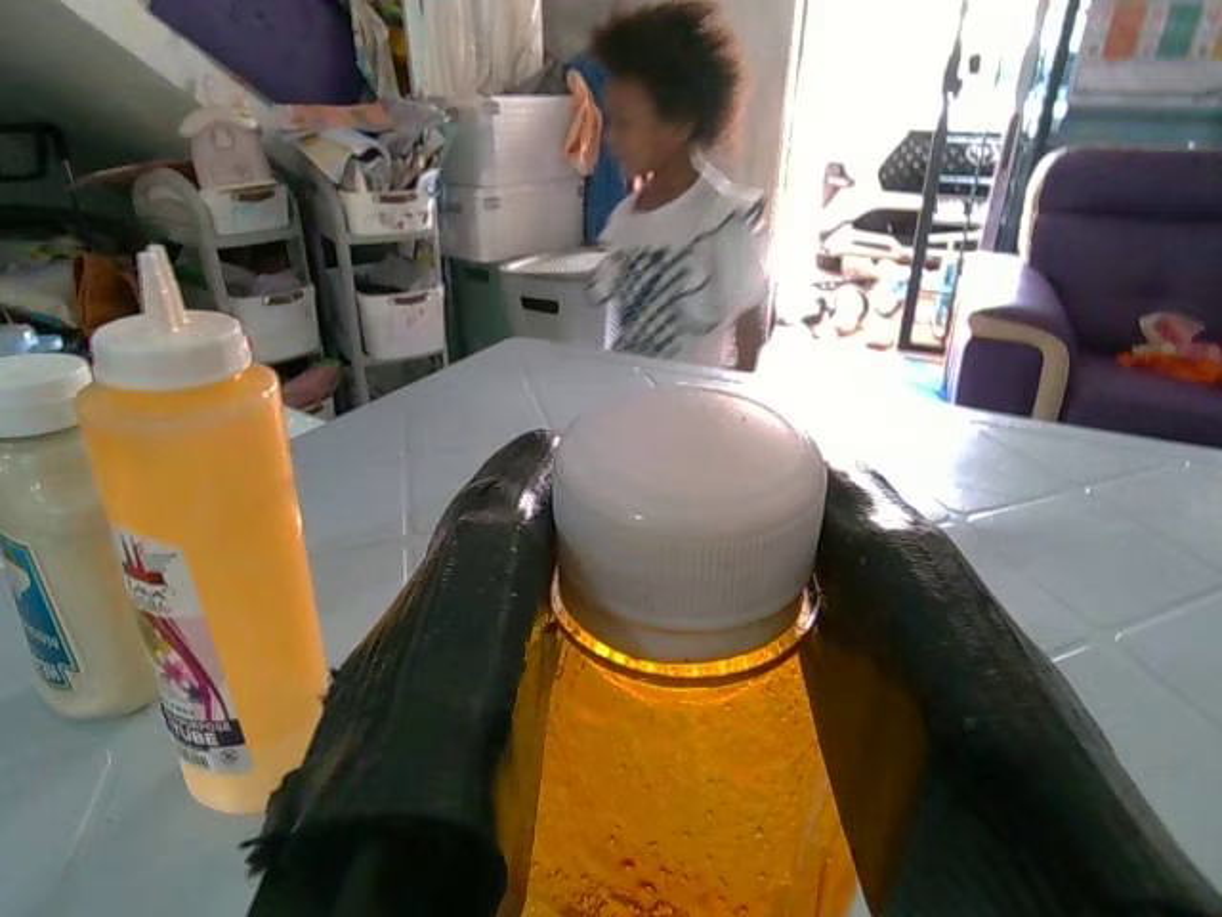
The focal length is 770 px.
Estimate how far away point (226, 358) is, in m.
0.208
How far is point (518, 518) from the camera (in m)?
0.074
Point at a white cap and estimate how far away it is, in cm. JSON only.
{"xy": [690, 491], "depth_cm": 7.3}
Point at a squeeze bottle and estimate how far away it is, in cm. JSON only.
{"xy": [79, 621], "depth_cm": 27.3}
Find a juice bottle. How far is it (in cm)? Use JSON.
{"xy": [180, 419], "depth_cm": 20.0}
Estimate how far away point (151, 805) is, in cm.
27.3
